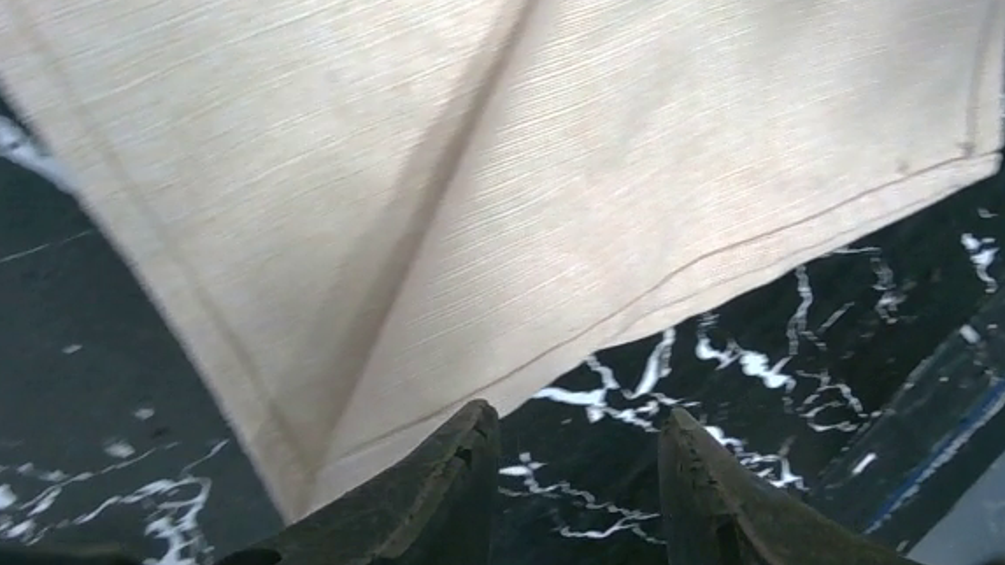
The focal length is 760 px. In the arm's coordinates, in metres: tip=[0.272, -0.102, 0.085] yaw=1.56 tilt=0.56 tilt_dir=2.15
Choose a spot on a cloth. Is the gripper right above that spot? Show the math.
Cloth: pixel (455, 128)
Going straight down, the gripper lands at: (469, 278)
Offset right in the image ≈ 0.003 m
Offset up in the image ≈ 0.036 m
Image right, in the arm's axes = (cos(yaw), sin(yaw)) = (cos(1.56), sin(1.56)) = (0.011, 1.000)
Image up, in the arm's axes = (-sin(yaw), cos(yaw)) = (-1.000, 0.011)
Move = offset right · image right + offset up · image up = 0.003 · (0.011, 1.000) + 0.036 · (-1.000, 0.011) = (-0.036, 0.003) m
Goal = tip + move = (0.272, -0.102) + (-0.036, 0.003) = (0.236, -0.099) m
Distance to move = √((-0.036)² + 0.003²) = 0.036 m
Lined up (within 0.02 m)? 0.036 ≥ 0.02, so no
